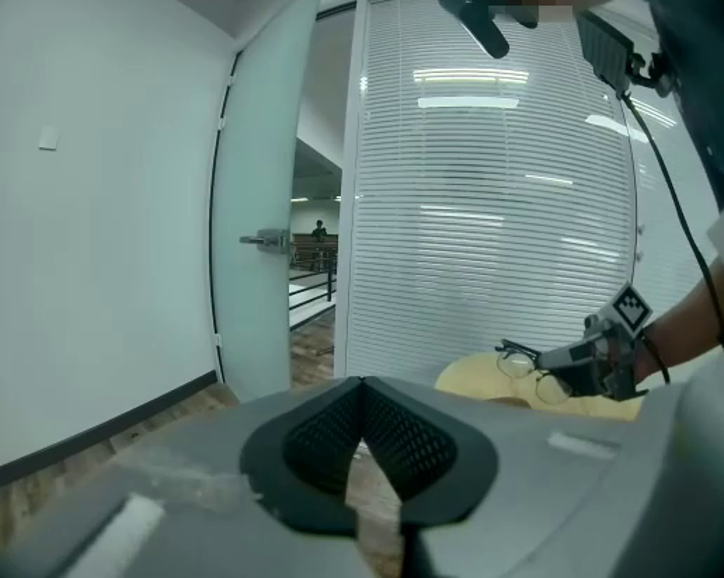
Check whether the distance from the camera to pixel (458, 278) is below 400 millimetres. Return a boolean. False
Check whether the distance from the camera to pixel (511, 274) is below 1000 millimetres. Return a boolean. True
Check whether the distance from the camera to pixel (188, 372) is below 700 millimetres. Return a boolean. False
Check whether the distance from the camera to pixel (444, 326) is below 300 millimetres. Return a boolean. False
